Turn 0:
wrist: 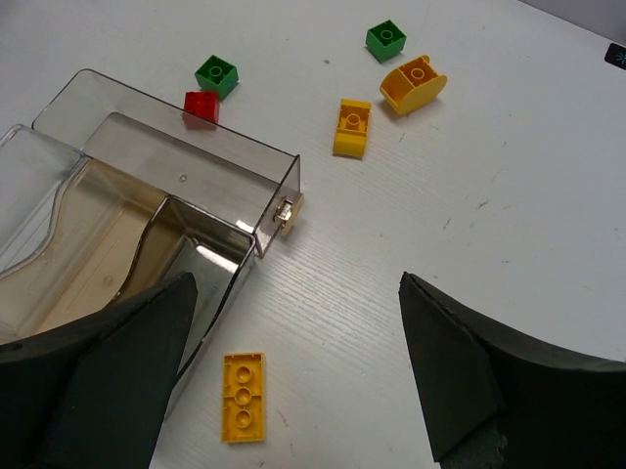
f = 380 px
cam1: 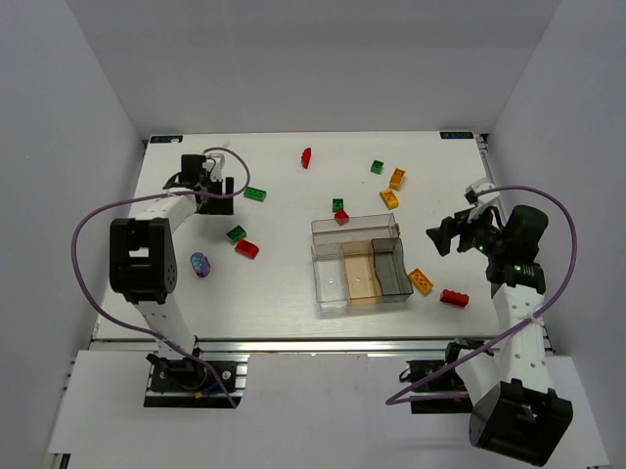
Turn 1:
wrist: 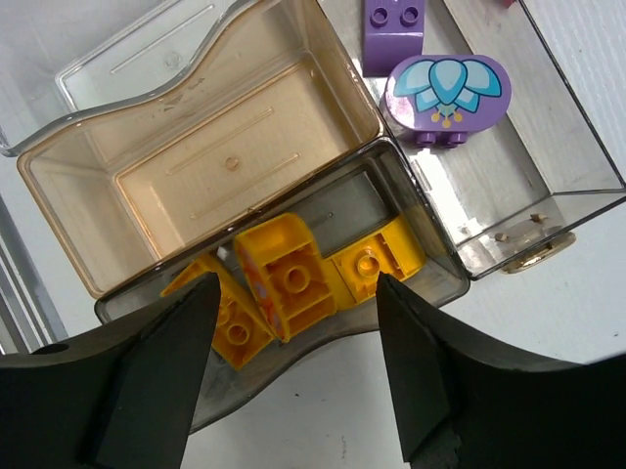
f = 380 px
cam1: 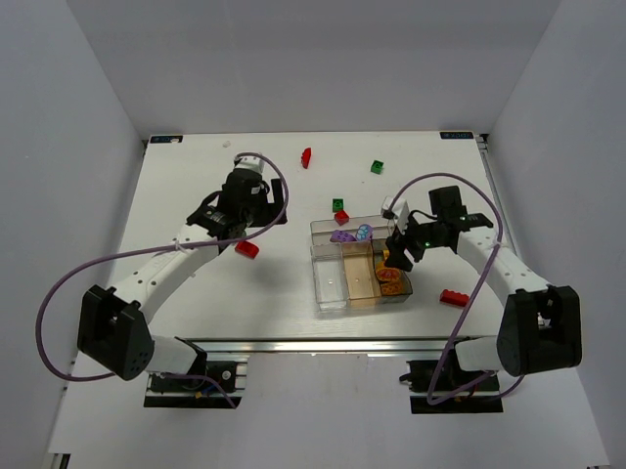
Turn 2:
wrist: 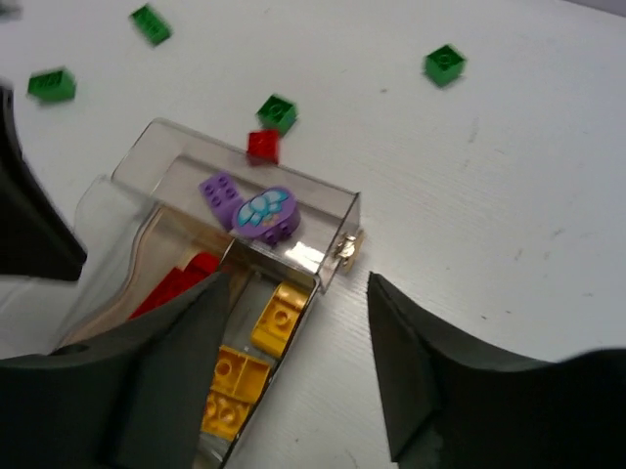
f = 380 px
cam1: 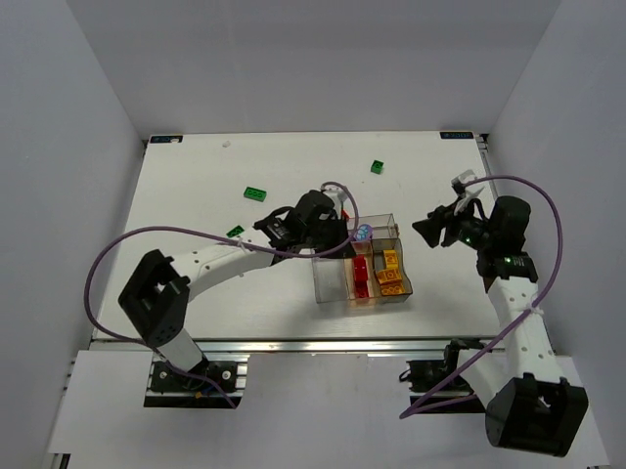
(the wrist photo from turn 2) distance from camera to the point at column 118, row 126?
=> About 46.4 cm from the camera.
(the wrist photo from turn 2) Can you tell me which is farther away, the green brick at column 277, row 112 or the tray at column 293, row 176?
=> My answer is the green brick.
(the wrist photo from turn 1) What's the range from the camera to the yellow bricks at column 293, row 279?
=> Its depth is about 20.0 cm.
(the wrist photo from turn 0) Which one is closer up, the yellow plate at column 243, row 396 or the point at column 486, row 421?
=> Going with the point at column 486, row 421.
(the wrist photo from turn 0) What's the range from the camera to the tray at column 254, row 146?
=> 33.7 cm from the camera.
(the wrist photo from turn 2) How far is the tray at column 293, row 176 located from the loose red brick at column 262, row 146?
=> Best guess: 7.7 cm.
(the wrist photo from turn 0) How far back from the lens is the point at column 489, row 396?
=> Looks like 7.6 cm.
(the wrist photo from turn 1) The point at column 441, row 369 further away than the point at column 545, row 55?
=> no
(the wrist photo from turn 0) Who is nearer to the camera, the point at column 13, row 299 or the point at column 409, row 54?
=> I'd say the point at column 13, row 299.
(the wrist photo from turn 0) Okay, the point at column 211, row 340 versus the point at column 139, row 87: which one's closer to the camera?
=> I'd say the point at column 211, row 340.
